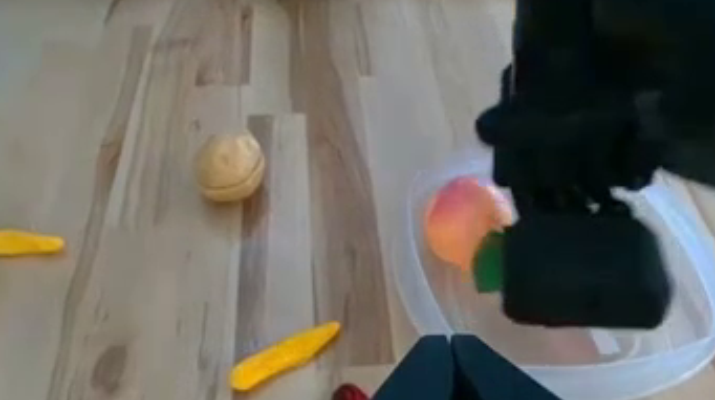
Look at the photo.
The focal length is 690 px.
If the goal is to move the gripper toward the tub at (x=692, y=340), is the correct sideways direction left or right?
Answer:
right
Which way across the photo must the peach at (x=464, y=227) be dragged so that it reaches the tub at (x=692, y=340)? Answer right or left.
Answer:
right
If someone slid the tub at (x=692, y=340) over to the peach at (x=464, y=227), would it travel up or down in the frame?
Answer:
up
